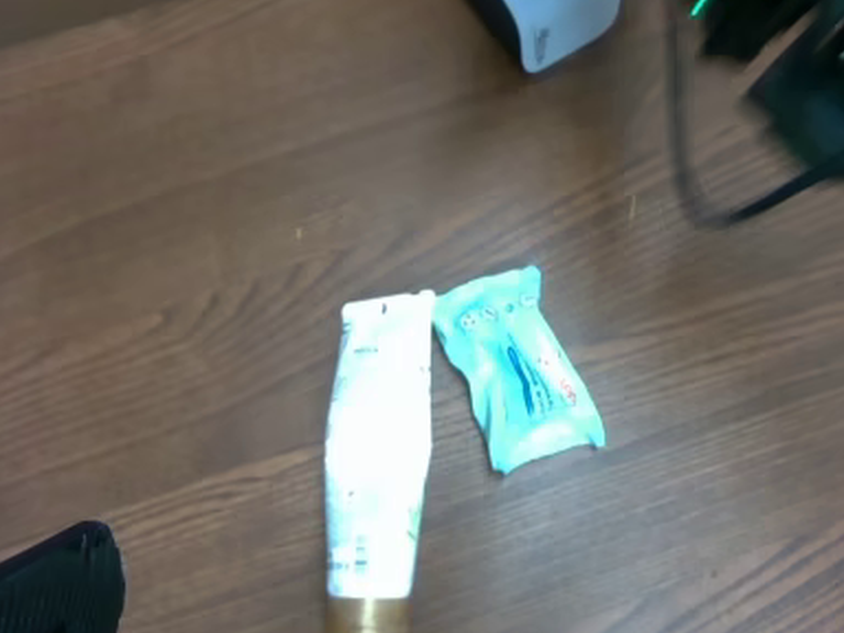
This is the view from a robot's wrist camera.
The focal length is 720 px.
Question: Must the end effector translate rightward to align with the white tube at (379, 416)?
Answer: Nope.

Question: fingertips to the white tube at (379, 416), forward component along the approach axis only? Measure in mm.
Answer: 302

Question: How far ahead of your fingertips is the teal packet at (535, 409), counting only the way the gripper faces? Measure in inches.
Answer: 12.2

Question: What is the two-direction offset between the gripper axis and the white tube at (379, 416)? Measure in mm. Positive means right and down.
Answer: (-67, 183)

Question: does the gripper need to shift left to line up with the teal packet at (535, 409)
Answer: Nope.

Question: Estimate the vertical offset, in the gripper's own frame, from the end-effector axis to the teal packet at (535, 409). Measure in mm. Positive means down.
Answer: 183

